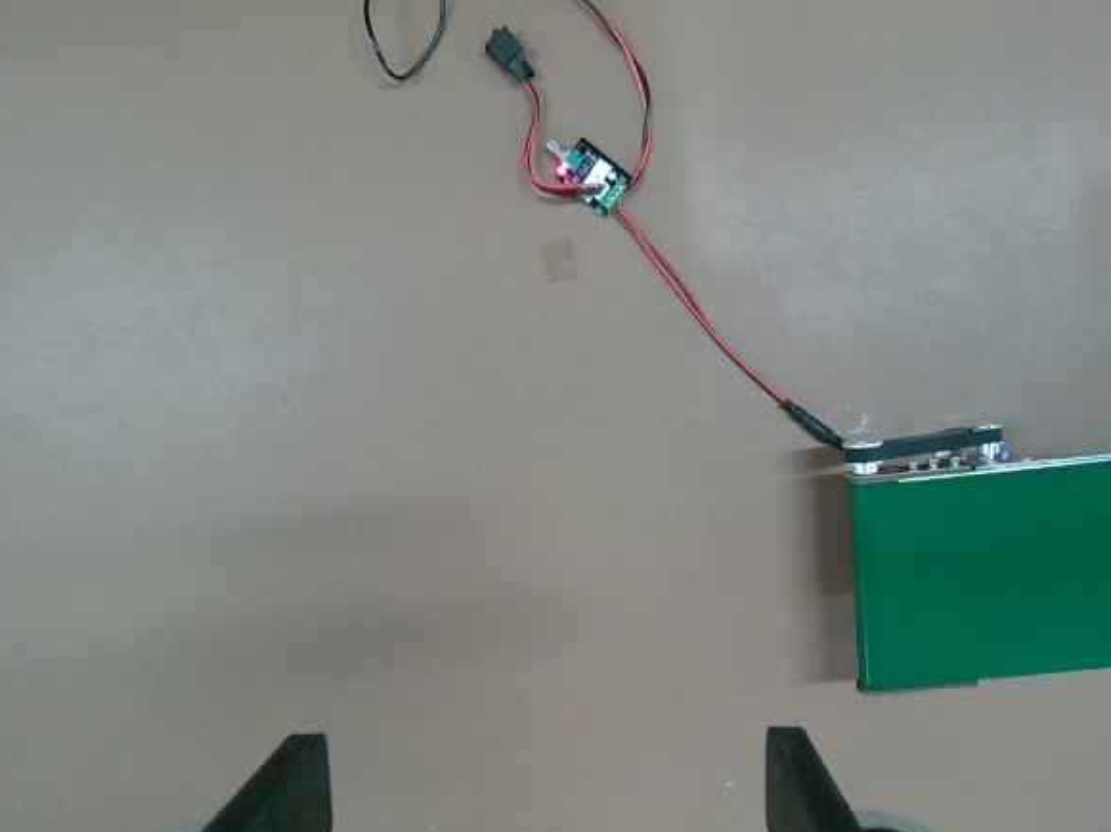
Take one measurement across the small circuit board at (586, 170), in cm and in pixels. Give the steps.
Physical size ≈ 6.5 cm
Endpoints: (552, 141), (620, 200)
Size in the image = √((620 − 552)² + (200 − 141)²) = 90 px
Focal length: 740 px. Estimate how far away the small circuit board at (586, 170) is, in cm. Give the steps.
Distance from the camera = focal length × physical size / size in the image = 740 × 6.5 / 90 = 53.4 cm
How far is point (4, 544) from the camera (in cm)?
58.5
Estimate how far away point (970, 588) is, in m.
0.510
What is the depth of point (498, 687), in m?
0.596
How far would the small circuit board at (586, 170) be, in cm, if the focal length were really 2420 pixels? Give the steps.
Distance from the camera = focal length × physical size / size in the image = 2420 × 6.5 / 90 = 174.8 cm
